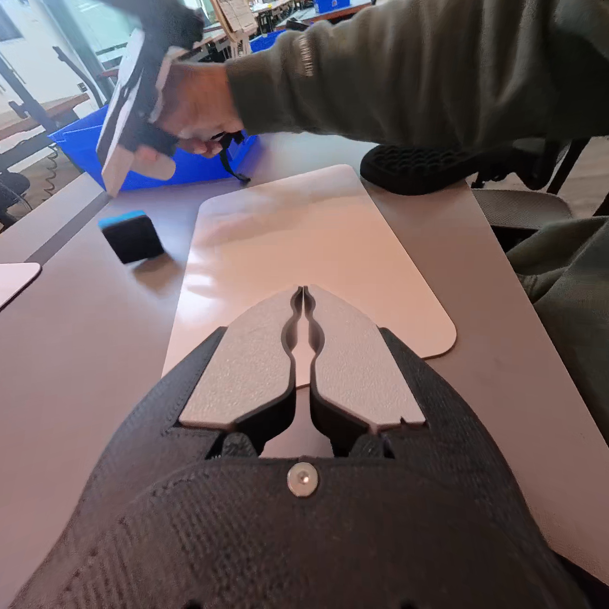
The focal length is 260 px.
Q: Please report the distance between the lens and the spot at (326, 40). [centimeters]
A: From the viewpoint of this photo, the spot at (326, 40) is 23.5 cm away.
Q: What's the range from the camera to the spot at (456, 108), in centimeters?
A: The depth of the spot at (456, 108) is 23.5 cm.
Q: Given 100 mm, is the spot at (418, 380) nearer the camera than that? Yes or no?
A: Yes
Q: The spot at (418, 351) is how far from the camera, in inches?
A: Relative to the camera, the spot at (418, 351) sits at a depth of 7.2 in.
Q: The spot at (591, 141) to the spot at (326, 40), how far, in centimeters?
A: The distance from the spot at (591, 141) to the spot at (326, 40) is 236.8 cm.
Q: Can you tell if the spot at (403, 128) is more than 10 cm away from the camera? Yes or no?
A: Yes
